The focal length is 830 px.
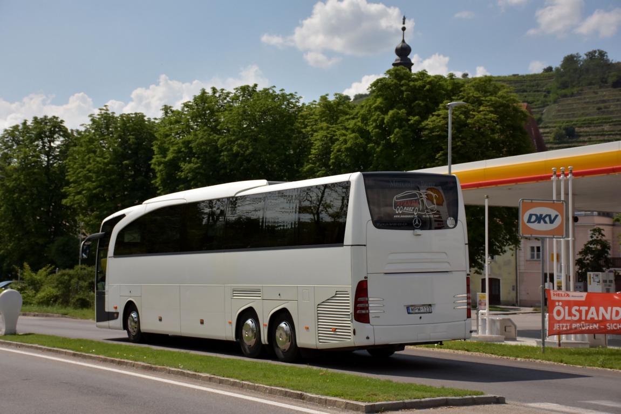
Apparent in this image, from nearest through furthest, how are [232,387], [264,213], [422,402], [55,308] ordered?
[422,402]
[232,387]
[264,213]
[55,308]

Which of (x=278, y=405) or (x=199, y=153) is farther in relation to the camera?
(x=199, y=153)

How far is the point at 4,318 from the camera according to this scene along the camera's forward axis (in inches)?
901

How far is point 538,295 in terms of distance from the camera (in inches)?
2687

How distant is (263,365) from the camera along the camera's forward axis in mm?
14430

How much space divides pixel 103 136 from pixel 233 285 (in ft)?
144

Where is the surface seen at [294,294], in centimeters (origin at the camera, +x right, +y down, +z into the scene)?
(-30, 168, 1591)

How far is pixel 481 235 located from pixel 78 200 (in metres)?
29.8

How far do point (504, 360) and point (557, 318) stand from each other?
1695mm

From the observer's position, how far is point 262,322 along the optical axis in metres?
17.0

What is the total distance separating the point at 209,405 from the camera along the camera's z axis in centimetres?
1030

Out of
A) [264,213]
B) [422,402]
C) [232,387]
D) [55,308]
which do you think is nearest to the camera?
[422,402]

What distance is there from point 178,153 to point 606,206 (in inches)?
1135

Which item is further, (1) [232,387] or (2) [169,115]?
(2) [169,115]

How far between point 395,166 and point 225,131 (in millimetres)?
13405

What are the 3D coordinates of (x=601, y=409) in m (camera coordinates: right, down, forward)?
(3.64, 2.54, 10.34)

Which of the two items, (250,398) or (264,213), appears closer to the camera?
(250,398)

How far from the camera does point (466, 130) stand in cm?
4350

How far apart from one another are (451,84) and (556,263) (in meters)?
26.0

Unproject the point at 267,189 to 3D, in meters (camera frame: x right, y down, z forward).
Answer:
(-0.90, -0.37, 17.41)

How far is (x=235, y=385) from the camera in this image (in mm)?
12086

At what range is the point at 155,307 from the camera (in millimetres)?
21297

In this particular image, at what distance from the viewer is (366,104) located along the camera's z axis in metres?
46.9
